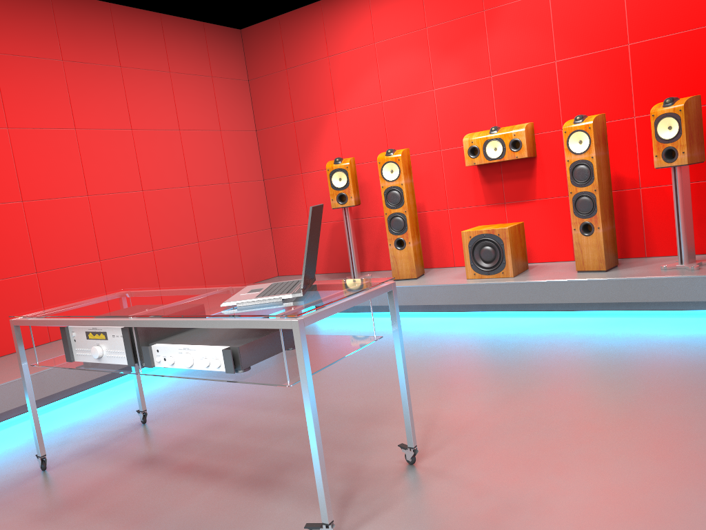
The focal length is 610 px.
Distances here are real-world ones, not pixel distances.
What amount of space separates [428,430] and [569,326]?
66.1 inches

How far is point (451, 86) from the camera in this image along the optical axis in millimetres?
4992

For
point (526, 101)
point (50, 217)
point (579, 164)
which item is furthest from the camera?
point (526, 101)

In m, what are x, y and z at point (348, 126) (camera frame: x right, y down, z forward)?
(-0.04, -1.27, 5.60)

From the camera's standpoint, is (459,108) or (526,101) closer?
(526,101)

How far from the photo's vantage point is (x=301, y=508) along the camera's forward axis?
2.01 meters

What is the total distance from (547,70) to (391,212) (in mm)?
1569

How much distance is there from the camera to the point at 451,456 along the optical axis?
2.24 m

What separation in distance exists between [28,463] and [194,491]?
3.34 ft

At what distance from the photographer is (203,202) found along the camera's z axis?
557 cm

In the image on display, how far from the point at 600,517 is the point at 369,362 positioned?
6.48 ft

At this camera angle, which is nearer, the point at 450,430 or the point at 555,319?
the point at 450,430

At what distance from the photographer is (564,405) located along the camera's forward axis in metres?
2.57

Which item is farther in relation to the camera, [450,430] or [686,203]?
[686,203]

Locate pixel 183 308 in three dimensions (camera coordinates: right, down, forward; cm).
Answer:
(-58, 15, 210)

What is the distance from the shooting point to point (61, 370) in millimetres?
3552

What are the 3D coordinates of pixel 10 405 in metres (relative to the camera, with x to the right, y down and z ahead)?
(-1.85, 0.76, 3.31)

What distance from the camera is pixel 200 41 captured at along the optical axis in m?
5.64

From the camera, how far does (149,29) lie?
5166 millimetres

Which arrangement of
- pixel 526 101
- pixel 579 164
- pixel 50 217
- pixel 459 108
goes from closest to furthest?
pixel 579 164, pixel 50 217, pixel 526 101, pixel 459 108

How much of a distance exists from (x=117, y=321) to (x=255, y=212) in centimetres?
406

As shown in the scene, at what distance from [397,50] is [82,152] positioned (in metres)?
2.67

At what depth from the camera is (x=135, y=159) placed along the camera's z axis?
499cm
